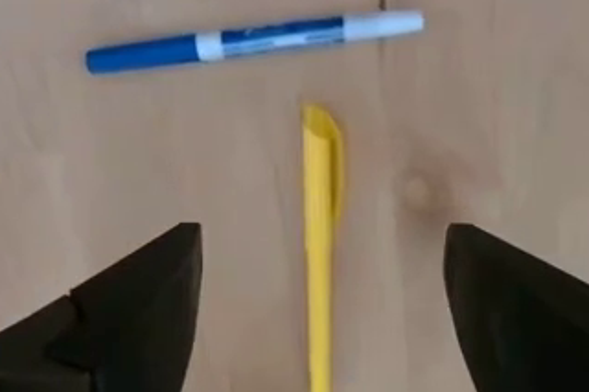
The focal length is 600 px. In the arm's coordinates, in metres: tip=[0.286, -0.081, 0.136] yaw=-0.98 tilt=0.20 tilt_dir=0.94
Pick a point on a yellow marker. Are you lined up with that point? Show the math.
Yellow marker: pixel (323, 133)
Going straight down, the gripper lands at: (322, 146)
Offset right in the picture ≈ 0.000 m
Offset up in the picture ≈ 0.005 m
Picture right, in the arm's axes = (cos(yaw), sin(yaw)) = (cos(-0.98), sin(-0.98)) = (0.557, -0.830)
Picture up, in the arm's axes = (-sin(yaw), cos(yaw)) = (0.830, 0.557)
Move = offset right * picture right + offset up * picture up = 0.000 * (0.557, -0.830) + 0.005 * (0.830, 0.557) = (0.004, 0.003) m
Goal = tip + move = (0.286, -0.081) + (0.004, 0.003) = (0.290, -0.078) m
Distance to move = sqrt(0.004^2 + 0.003^2) = 0.005 m
Lined up (within 0.02 m)? 0.005 < 0.02, so yes
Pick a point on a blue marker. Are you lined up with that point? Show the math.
Blue marker: pixel (216, 45)
Going straight down, the gripper lands at: (322, 146)
Offset right in the picture ≈ -0.041 m
Offset up in the picture ≈ 0.039 m
Picture right, in the arm's axes = (cos(yaw), sin(yaw)) = (cos(-0.98), sin(-0.98)) = (0.557, -0.830)
Picture up, in the arm's axes = (-sin(yaw), cos(yaw)) = (0.830, 0.557)
Move = offset right * picture right + offset up * picture up = -0.041 * (0.557, -0.830) + 0.039 * (0.830, 0.557) = (0.010, 0.056) m
Goal = tip + move = (0.286, -0.081) + (0.010, 0.056) = (0.296, -0.025) m
Distance to move = sqrt(0.010^2 + 0.056^2) = 0.057 m
Lined up (within 0.02 m)? 0.057 >= 0.02, so no
